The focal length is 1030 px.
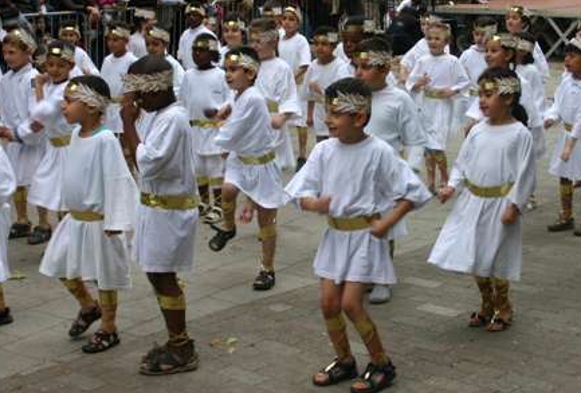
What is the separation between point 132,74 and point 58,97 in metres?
2.70

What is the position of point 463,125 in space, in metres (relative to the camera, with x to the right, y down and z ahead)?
(1.98, -0.81, 11.72)

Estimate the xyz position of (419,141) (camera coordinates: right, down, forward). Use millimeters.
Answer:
(958, -409, 7634)

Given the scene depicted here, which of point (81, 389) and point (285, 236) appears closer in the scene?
point (81, 389)

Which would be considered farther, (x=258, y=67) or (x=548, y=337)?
(x=258, y=67)

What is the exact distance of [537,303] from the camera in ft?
24.7

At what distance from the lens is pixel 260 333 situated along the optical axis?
699 centimetres

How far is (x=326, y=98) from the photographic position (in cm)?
595

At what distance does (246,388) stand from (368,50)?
2.67m

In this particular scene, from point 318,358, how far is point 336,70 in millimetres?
4786

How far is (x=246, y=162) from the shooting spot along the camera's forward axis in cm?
839

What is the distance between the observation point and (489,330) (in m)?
6.94

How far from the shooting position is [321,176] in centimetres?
606

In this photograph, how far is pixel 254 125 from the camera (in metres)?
8.32

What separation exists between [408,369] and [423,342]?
19.5 inches

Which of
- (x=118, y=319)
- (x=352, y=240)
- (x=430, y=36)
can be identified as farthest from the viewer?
(x=430, y=36)

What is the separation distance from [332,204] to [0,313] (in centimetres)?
274

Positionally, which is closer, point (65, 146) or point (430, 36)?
point (65, 146)

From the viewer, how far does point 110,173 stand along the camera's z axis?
6.59 m

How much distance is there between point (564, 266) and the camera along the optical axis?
8.53m

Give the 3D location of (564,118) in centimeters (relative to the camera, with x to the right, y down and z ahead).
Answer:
(266, -76, 992)

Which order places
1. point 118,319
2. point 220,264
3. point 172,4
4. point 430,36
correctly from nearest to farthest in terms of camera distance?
1. point 118,319
2. point 220,264
3. point 430,36
4. point 172,4

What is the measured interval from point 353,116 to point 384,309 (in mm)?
2044
